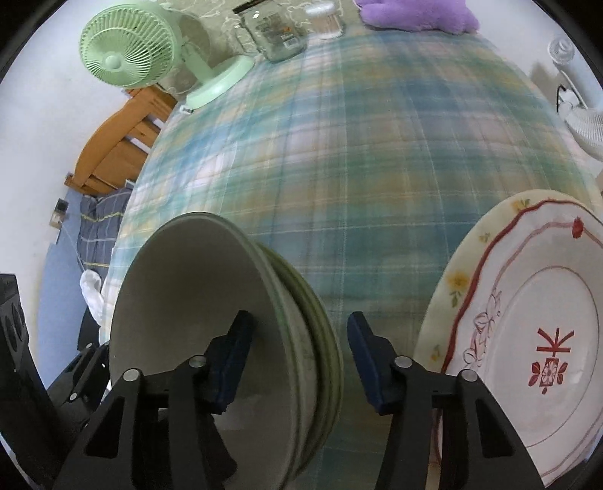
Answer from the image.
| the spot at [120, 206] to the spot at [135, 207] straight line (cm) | 66 |
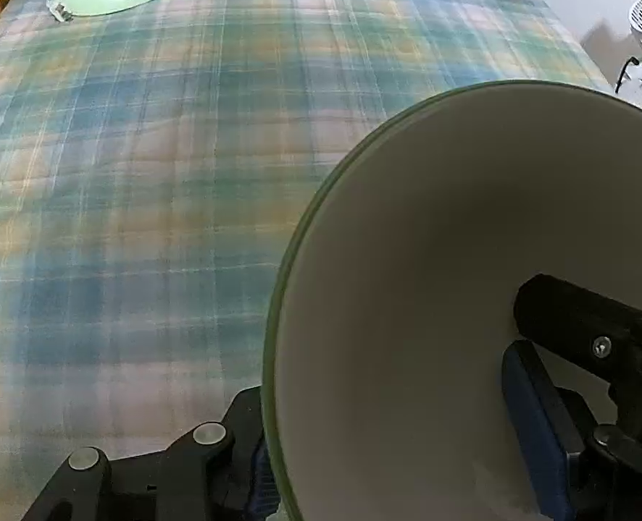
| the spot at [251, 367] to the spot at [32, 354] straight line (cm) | 13 |
